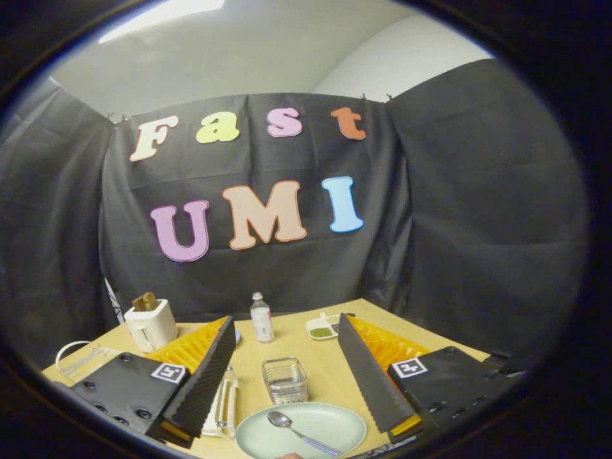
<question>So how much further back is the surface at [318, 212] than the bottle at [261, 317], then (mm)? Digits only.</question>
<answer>431</answer>
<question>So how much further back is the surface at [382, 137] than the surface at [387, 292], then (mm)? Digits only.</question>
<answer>147</answer>
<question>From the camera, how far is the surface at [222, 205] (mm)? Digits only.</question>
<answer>904</answer>
